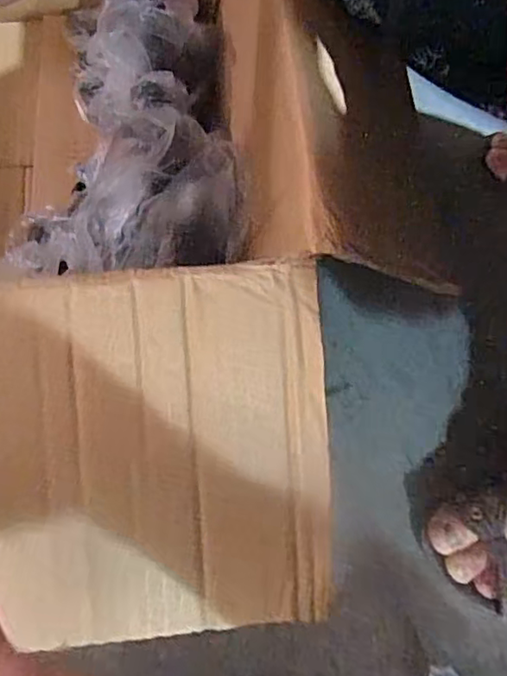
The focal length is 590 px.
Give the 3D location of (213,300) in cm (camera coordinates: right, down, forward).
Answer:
(-2.0, -1.9, 28.5)

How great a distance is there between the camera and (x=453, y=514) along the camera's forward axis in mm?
512

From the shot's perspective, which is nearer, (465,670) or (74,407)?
(74,407)

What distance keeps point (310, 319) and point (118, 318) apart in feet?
0.304

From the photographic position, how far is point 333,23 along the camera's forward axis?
34.6 centimetres

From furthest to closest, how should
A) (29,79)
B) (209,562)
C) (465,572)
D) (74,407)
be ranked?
(29,79)
(465,572)
(209,562)
(74,407)

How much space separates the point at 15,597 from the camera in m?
0.292

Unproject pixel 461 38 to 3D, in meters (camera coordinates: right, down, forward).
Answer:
(0.127, -0.182, 0.352)

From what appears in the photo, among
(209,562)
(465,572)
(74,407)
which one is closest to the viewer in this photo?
(74,407)

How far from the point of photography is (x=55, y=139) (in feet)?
2.009

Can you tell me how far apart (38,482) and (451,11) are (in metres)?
0.340

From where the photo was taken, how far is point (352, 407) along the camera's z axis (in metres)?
0.565

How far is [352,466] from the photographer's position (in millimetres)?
555

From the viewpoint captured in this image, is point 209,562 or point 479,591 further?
point 479,591

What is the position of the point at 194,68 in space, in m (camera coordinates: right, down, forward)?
(-0.050, -0.236, 0.487)

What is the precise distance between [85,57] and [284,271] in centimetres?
36.4

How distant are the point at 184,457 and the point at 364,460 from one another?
0.287m

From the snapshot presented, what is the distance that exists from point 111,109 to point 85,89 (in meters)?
0.063

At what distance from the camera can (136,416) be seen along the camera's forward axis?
290 millimetres

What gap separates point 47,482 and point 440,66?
0.334m

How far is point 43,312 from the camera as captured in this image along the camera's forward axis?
0.267m

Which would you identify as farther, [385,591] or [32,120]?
[32,120]

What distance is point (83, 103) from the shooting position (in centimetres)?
51.8
